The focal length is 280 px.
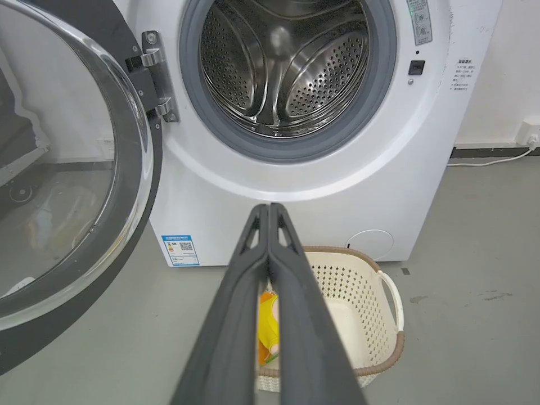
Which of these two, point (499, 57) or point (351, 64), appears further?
point (499, 57)

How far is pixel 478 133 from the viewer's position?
1027 mm

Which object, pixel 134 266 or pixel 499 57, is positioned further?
pixel 499 57

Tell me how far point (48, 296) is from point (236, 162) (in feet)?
1.141

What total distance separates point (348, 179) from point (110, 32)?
0.440 metres

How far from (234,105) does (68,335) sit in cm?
61.8

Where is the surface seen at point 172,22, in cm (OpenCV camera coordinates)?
(-14.4, -26.4, 38.8)

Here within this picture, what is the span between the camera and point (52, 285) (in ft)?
0.941

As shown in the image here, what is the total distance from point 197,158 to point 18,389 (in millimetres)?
576

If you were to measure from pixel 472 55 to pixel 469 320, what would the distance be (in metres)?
0.532

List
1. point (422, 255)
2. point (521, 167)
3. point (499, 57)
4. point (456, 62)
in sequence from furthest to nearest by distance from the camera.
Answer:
point (521, 167) > point (499, 57) > point (422, 255) > point (456, 62)

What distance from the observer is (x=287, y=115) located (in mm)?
553

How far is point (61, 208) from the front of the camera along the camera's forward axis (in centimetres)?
33.8

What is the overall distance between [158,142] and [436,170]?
19.76 inches

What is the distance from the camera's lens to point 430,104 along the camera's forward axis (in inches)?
17.29

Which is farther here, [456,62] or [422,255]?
[422,255]

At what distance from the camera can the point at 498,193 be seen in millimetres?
908

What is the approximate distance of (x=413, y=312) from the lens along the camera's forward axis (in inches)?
23.81

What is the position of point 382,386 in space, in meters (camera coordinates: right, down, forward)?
(0.204, 0.339, 0.496)

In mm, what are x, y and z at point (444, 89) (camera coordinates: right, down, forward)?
(275, -180, 419)

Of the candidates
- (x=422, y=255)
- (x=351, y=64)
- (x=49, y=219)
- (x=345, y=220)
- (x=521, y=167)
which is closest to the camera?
(x=49, y=219)

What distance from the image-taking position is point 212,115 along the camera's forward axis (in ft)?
1.553

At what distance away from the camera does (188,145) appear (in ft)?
1.669
